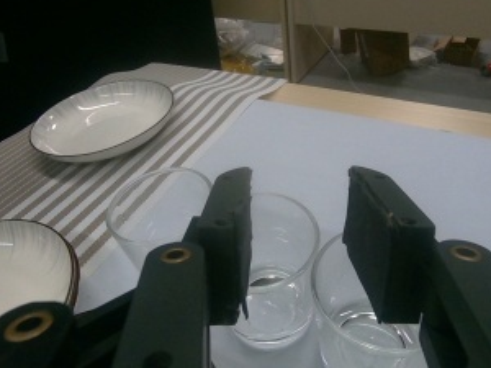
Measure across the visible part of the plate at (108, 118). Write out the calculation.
Physical size ≈ 17.5 cm
Edges: (33, 145), (172, 99)
Size in the image = sqrt((172 - 33)^2 + (145 - 99)^2) = 146 px
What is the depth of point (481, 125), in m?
0.445
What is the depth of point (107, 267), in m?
0.310
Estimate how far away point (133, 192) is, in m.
0.262
